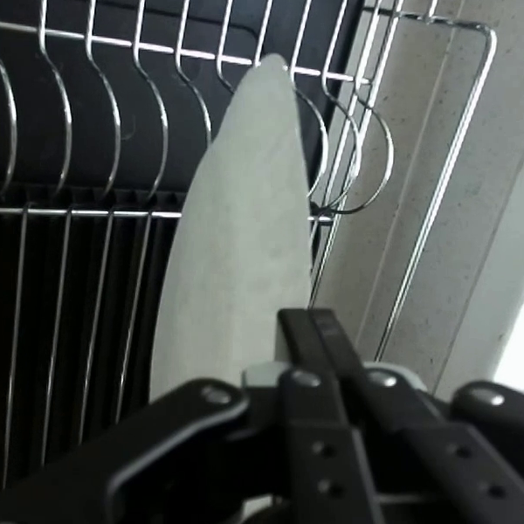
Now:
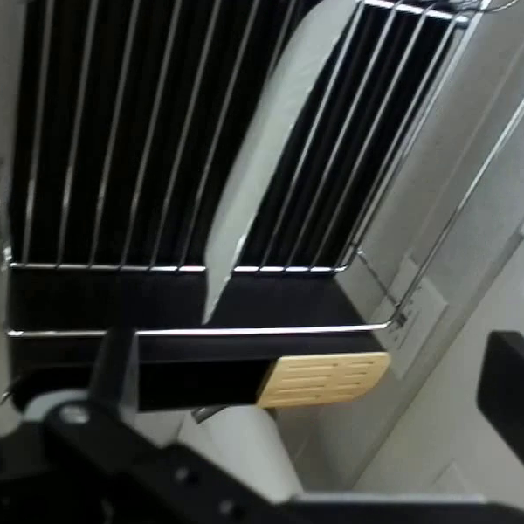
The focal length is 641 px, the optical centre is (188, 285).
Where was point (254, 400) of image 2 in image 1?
out of view
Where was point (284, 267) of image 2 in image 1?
hidden
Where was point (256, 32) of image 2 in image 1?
[114, 262]
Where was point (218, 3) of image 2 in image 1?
[67, 241]
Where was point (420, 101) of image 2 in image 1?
hidden
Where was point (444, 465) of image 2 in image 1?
out of view
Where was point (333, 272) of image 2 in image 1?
hidden
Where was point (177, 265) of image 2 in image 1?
hidden
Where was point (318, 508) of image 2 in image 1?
on the gripper
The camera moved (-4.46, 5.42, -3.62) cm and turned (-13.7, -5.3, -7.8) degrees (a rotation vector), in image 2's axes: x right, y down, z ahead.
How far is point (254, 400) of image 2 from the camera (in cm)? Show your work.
Same point in image 1: out of view, so can't triangulate
Depth by eye ≈ 52.2 cm
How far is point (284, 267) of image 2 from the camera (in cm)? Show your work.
Same point in image 1: hidden, so can't triangulate
Depth by eye ≈ 56.3 cm
